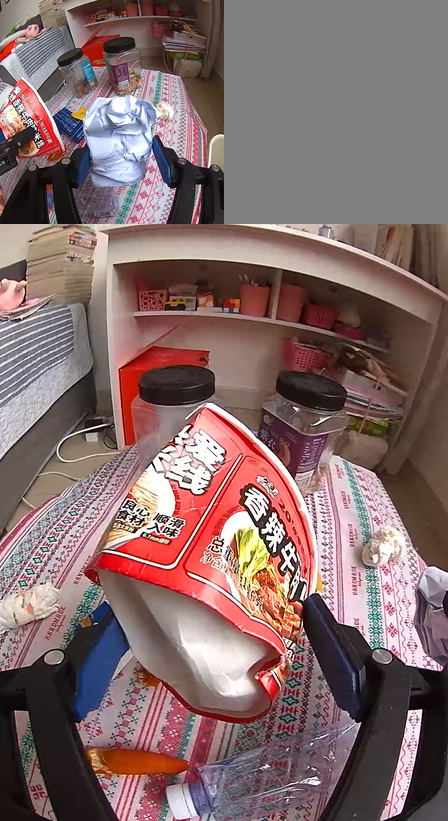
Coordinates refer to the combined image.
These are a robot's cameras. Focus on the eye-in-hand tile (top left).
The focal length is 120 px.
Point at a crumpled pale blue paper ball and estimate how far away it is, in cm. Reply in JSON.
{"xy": [121, 137], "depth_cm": 9.8}
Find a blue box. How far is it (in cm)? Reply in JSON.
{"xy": [68, 123], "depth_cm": 28.6}
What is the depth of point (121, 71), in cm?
32.5
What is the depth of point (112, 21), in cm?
91.3
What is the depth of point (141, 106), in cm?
9.8
